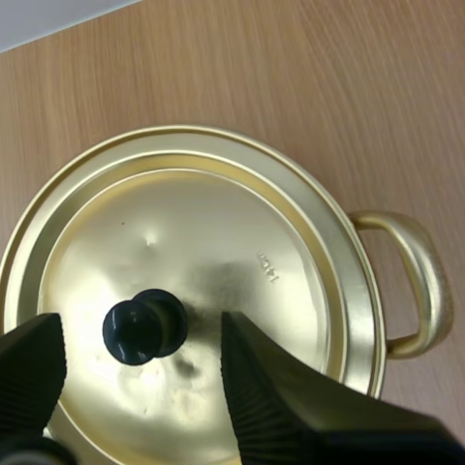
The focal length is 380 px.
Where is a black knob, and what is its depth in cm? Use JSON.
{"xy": [144, 326], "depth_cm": 13.0}
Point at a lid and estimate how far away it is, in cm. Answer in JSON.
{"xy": [199, 213], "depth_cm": 16.3}
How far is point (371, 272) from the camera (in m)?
0.14
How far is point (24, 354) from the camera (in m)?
0.09
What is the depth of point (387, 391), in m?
0.20
